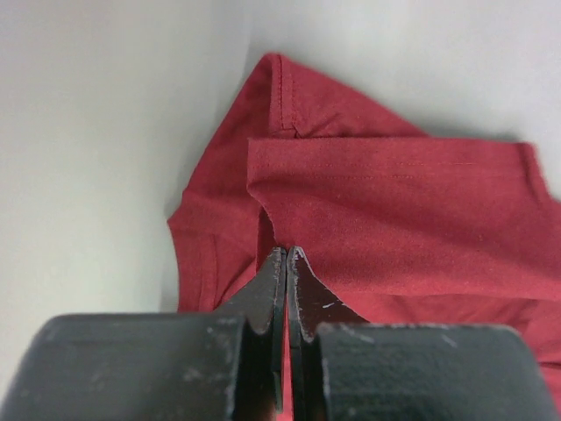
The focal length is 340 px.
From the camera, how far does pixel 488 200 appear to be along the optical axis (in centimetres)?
20.9

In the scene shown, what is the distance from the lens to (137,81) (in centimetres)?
18.8

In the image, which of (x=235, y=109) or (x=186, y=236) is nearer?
(x=235, y=109)

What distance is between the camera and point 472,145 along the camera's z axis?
200 mm

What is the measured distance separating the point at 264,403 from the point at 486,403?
4.5 cm

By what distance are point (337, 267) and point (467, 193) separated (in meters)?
0.094

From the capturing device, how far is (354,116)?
0.625ft

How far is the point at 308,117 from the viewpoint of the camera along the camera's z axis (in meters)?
0.186

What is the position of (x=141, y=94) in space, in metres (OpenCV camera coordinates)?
(-0.080, -0.065, 0.190)

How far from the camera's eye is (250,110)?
189mm

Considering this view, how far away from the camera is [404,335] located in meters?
0.033

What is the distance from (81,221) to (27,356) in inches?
8.06

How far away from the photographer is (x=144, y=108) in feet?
0.631

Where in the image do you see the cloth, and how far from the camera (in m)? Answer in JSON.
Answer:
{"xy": [394, 210], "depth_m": 0.197}

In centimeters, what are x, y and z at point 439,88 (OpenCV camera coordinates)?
(9.2, -7.3, 20.1)

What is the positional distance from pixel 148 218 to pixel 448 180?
0.604ft

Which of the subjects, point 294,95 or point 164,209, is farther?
point 164,209
